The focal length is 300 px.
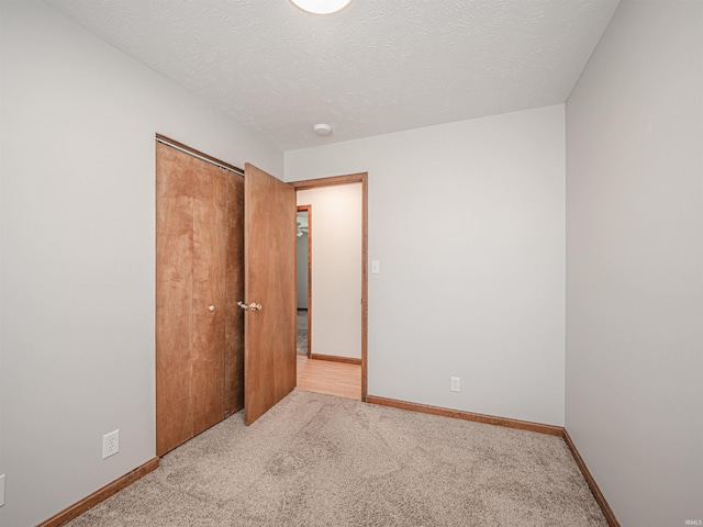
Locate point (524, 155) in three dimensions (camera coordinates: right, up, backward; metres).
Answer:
(1.35, 0.85, -2.36)

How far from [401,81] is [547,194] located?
1379 millimetres

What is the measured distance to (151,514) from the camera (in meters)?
1.52

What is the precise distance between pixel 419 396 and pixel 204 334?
1859mm

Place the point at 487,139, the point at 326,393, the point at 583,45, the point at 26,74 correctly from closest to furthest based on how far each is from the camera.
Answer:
the point at 26,74 < the point at 583,45 < the point at 487,139 < the point at 326,393

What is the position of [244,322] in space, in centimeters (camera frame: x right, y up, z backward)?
(-93, -51, -263)

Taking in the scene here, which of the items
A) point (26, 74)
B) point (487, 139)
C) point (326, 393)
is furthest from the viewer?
point (326, 393)

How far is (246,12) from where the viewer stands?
1439 mm

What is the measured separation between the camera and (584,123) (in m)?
1.87

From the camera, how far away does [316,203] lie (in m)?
4.23

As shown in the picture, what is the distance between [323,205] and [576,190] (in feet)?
9.55

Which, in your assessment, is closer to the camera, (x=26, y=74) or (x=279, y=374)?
(x=26, y=74)

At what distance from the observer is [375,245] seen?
2830 millimetres

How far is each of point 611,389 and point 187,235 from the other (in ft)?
8.70

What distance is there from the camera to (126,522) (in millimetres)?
1470

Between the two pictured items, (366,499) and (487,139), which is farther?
(487,139)

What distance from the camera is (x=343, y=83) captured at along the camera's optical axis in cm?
201

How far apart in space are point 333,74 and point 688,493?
247 centimetres

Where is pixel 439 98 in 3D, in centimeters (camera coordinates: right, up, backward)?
(64, 120, -219)

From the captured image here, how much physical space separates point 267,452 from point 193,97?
254cm

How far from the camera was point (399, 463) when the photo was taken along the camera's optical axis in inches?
75.9

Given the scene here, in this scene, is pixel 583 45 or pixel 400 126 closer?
pixel 583 45

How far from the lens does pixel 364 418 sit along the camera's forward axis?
251 centimetres
